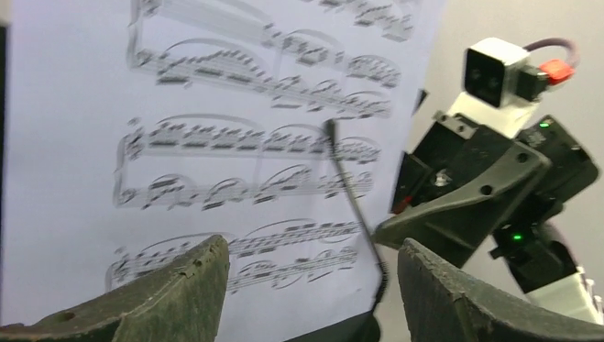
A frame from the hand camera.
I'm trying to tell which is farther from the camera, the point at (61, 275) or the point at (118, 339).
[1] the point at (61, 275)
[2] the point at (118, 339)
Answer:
1
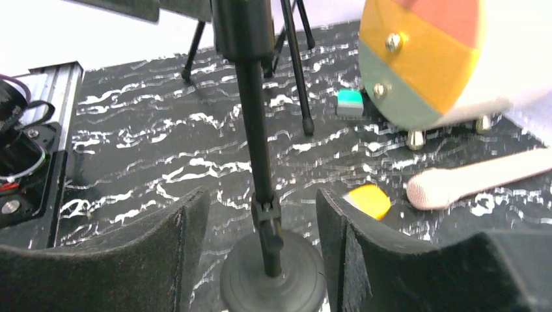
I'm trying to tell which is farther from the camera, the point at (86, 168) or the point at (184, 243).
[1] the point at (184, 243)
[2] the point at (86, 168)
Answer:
2
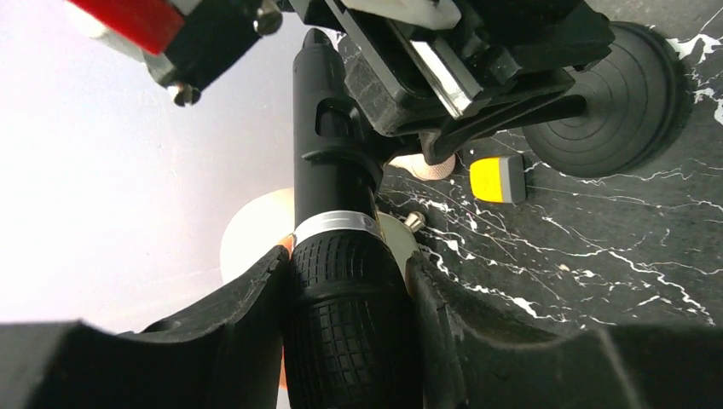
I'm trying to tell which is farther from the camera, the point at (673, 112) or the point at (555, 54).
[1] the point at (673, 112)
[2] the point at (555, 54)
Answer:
1
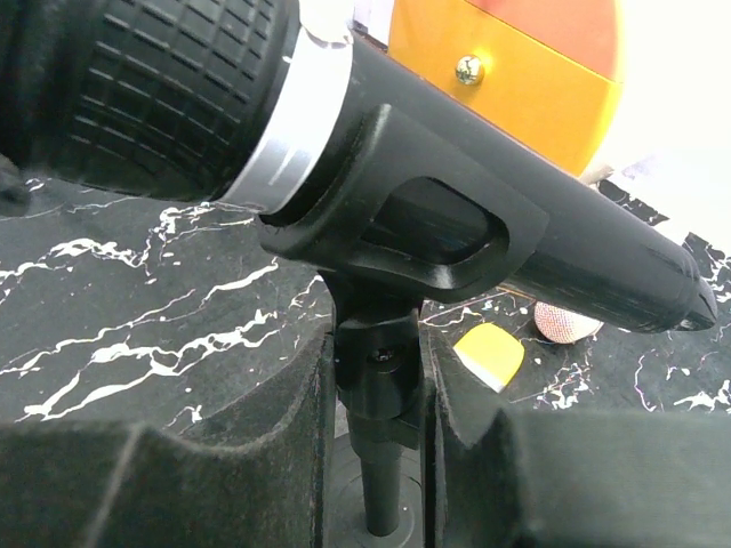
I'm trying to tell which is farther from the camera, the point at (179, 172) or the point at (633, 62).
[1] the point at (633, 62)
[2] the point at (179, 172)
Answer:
1
